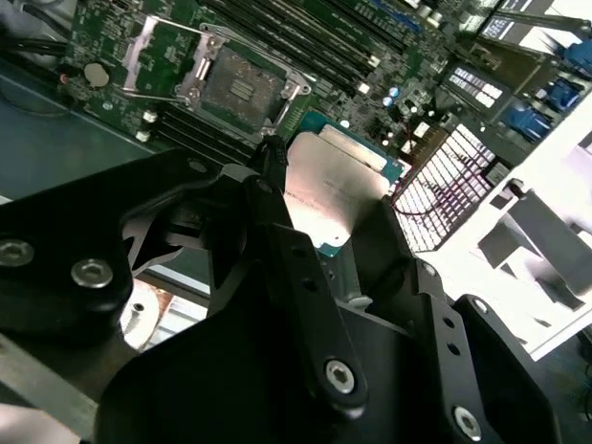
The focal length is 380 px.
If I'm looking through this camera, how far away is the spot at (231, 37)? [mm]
303
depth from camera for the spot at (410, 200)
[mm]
317
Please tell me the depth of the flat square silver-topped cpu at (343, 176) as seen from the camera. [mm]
148
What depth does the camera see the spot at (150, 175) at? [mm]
93
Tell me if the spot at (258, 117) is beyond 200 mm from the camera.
yes
